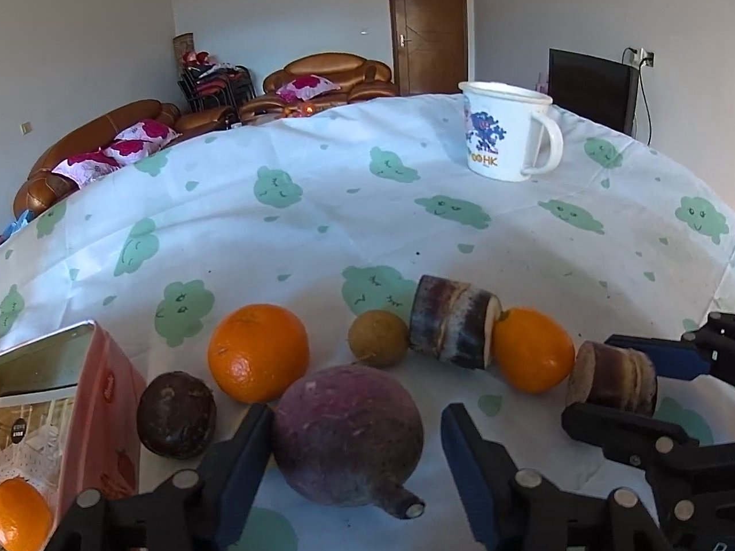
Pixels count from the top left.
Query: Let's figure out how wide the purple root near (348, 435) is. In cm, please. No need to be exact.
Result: 5 centimetres
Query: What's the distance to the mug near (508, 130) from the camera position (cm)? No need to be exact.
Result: 27 centimetres
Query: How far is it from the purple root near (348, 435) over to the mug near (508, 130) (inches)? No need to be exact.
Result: 12 inches
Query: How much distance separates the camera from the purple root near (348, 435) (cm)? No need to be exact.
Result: 9 centimetres
